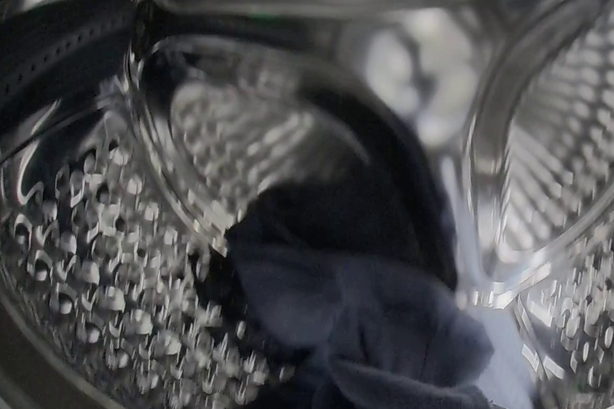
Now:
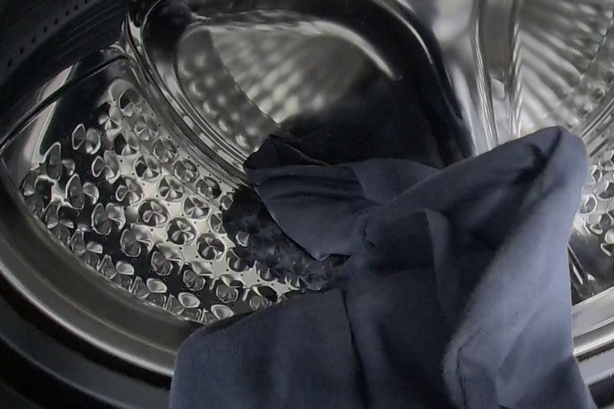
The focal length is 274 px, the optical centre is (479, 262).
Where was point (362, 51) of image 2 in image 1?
[351, 144]
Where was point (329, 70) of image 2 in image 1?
[318, 154]
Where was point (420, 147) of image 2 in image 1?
[402, 238]
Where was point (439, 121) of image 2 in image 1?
[422, 221]
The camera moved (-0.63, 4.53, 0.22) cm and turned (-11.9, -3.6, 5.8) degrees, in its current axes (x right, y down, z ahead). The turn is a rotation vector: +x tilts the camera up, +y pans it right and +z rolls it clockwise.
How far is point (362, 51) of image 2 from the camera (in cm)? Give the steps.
Same point in image 1: (351, 144)
Lens distortion: too large to triangulate
Estimated depth ≈ 17.4 cm
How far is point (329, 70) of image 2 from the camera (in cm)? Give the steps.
Same point in image 1: (318, 154)
Lens distortion: too large to triangulate
Estimated depth ≈ 18.6 cm
